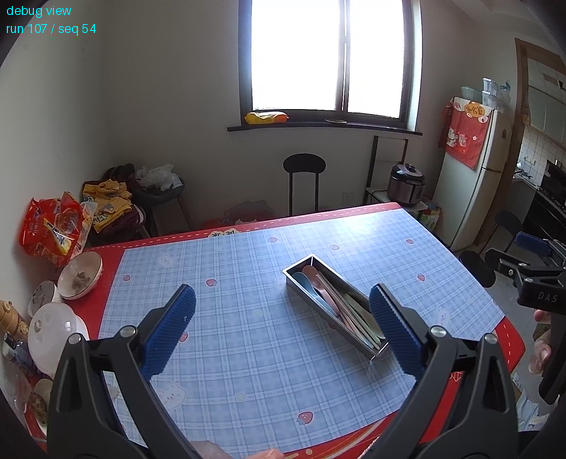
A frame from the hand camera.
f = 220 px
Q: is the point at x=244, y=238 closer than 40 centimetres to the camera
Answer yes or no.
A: no
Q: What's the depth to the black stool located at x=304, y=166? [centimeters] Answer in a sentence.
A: The estimated depth of the black stool located at x=304, y=166 from the camera is 124.5 centimetres.
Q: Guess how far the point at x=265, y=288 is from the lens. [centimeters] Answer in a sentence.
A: The estimated depth of the point at x=265, y=288 from the camera is 50.3 centimetres.
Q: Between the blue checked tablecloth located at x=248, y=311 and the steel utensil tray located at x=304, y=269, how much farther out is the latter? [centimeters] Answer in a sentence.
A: Along the viewing axis, the steel utensil tray located at x=304, y=269 lies beyond the blue checked tablecloth located at x=248, y=311 by 7.6 centimetres.
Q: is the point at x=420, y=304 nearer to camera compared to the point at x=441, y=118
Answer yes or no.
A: yes
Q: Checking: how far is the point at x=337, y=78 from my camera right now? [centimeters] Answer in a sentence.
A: The depth of the point at x=337, y=78 is 126.3 centimetres.
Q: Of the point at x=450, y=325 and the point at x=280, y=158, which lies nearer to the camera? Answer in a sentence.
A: Looking at the point at x=450, y=325 and the point at x=280, y=158, the camera sits closer to the point at x=450, y=325.
